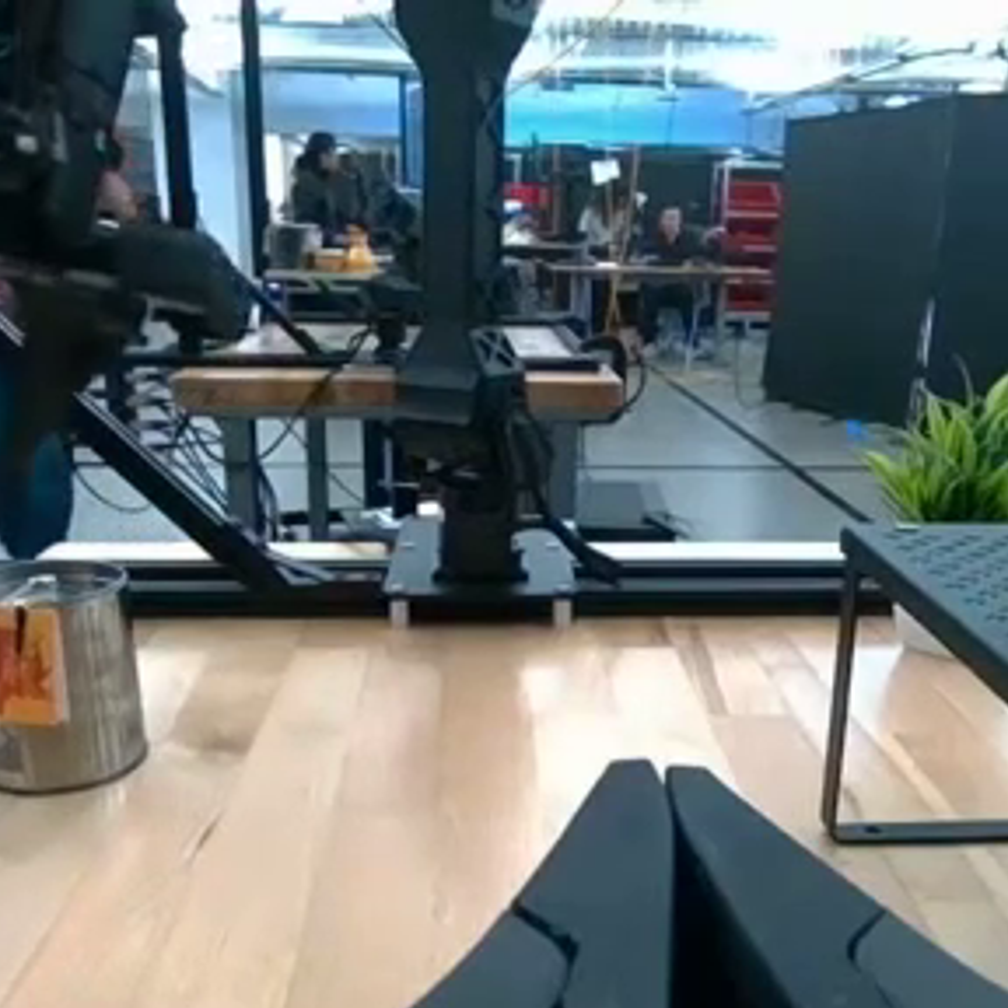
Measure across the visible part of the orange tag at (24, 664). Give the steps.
Physical size ≈ 5.3 cm
Opposite edges: (24, 607), (24, 722)
Apparent size = 722 - 607 = 115 px
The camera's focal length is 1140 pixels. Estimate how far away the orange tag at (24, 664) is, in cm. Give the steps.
Depth = focal length × physical size / apparent size = 1140 × 5.3 / 115 = 52.5 cm
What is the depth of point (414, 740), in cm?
58.0
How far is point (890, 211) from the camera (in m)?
4.33
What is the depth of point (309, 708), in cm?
61.6
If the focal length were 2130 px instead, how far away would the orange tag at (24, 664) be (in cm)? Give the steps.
Depth = focal length × physical size / apparent size = 2130 × 5.3 / 115 = 98.2 cm
